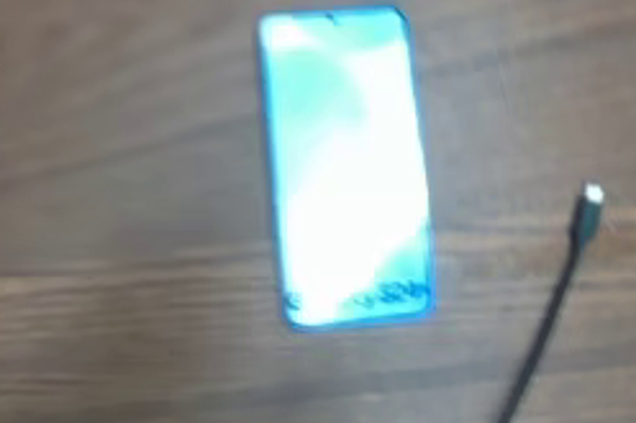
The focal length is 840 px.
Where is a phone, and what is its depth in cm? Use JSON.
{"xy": [337, 55], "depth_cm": 42.1}
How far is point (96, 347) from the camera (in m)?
0.412
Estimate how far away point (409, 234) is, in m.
0.422
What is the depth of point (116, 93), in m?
0.418
